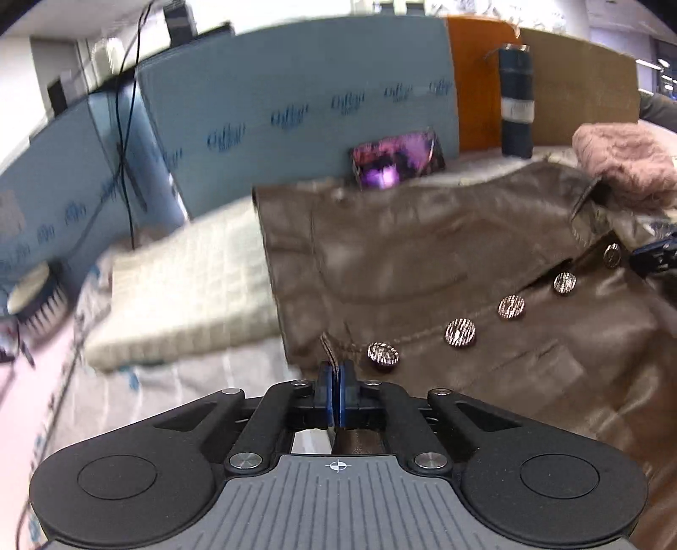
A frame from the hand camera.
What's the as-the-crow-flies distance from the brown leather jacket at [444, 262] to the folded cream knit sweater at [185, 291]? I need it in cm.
Approximately 23.6 centimeters.
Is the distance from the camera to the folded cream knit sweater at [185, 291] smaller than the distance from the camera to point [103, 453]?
no
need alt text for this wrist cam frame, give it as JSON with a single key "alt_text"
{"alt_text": "A black gripper over a brown garment with patterned round buttons, next to a folded cream textile, with blue panels behind"}
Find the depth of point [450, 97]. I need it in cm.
About 43.5 centimeters from the camera.
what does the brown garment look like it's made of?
leather or faux leather
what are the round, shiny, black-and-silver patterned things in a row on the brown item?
buttons
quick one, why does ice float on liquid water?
Ice floats because it is less dense than liquid water.
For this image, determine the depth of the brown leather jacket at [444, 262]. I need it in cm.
Roughly 26.7 centimeters from the viewpoint.
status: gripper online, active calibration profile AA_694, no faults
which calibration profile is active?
The active calibration profile is AA_694.
